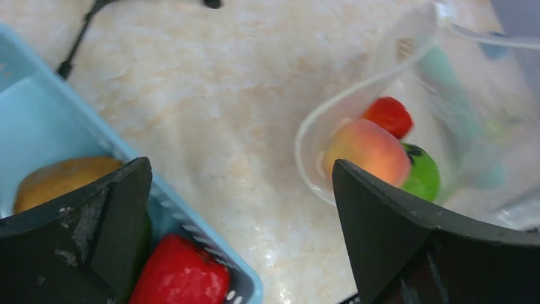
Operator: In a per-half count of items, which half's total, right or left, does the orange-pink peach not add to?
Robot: left
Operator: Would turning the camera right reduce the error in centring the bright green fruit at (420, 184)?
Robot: yes
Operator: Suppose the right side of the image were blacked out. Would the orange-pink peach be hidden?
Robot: yes
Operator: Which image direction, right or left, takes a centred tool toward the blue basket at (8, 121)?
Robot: left
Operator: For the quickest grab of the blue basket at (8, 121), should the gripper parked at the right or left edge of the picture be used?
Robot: left
